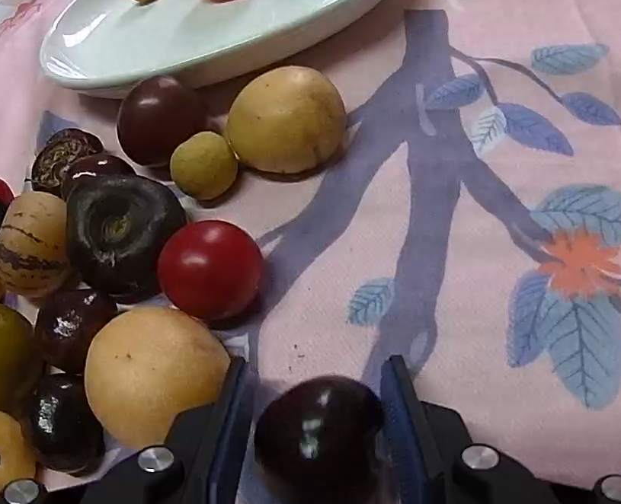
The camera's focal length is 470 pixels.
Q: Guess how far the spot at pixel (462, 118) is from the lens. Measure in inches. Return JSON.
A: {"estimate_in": 6.9}
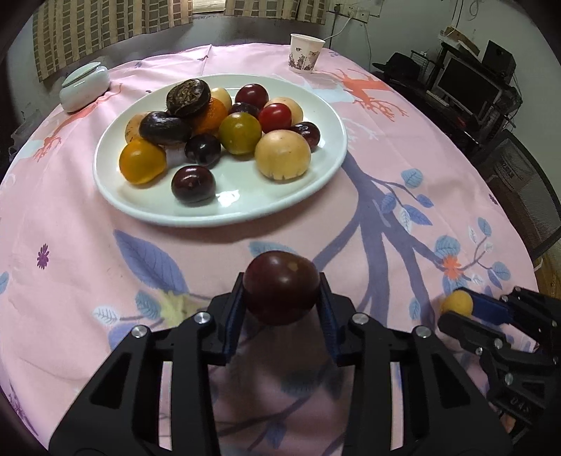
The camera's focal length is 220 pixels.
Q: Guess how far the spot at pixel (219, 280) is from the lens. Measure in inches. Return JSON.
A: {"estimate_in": 5.2}
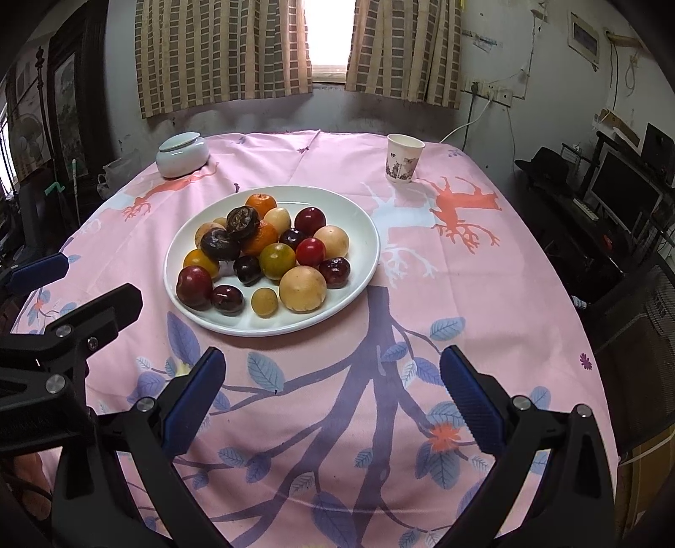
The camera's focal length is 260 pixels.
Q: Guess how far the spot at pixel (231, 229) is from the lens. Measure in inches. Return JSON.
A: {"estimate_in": 10.1}
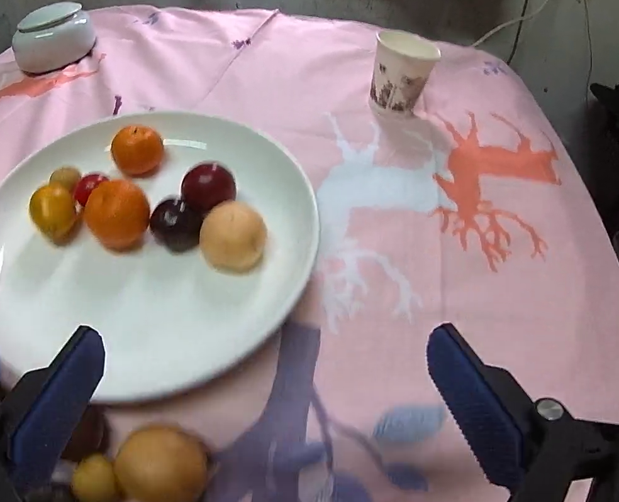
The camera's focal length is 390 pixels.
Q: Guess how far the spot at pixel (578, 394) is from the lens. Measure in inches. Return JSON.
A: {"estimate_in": 8.0}
